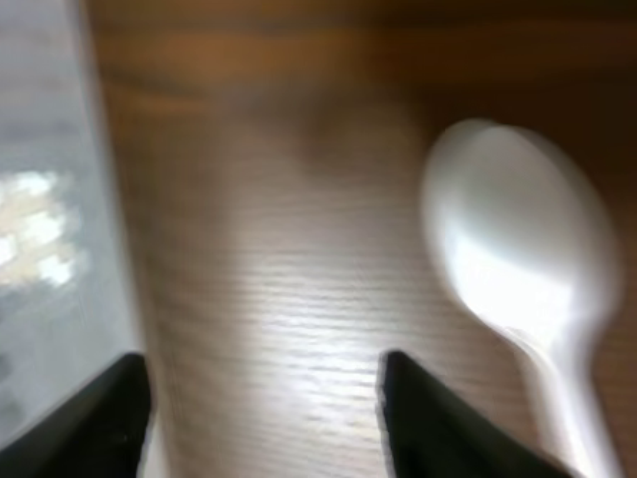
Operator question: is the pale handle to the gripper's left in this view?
no

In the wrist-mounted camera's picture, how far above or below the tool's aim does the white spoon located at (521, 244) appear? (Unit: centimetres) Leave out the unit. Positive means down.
-1.0

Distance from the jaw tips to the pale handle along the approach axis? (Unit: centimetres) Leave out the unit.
3.0

